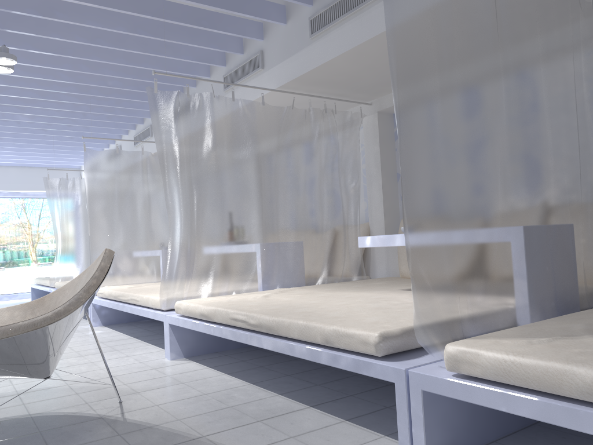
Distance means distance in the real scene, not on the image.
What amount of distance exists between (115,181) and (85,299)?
11.8ft

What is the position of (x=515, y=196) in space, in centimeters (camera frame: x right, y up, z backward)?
(90, 11, -212)

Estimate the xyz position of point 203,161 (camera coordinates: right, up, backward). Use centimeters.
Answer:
(-67, 44, -372)

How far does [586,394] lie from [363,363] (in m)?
0.78

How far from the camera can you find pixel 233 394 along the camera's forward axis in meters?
2.54

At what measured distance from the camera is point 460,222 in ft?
6.09

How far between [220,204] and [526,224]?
87.5 inches

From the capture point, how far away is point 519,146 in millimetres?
2125

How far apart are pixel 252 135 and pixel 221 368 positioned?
1750mm

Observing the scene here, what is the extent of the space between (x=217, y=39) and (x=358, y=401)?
3359 mm

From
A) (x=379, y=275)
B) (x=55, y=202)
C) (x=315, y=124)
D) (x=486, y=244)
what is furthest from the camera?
(x=55, y=202)

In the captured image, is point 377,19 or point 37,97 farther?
point 37,97

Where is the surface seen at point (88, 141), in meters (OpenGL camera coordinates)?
(-3.17, 1.23, -7.84)

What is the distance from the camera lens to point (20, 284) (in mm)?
10943

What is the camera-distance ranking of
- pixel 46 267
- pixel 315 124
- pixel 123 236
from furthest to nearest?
pixel 46 267 > pixel 123 236 > pixel 315 124

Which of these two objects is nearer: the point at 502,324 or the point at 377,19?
the point at 502,324

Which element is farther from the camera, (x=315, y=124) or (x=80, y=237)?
(x=80, y=237)

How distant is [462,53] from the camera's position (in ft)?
6.51

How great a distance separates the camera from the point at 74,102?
5779mm

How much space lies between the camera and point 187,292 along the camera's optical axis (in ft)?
11.8

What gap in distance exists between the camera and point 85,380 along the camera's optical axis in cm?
301

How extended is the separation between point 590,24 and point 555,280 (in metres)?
1.34

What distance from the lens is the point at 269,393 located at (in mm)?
2528
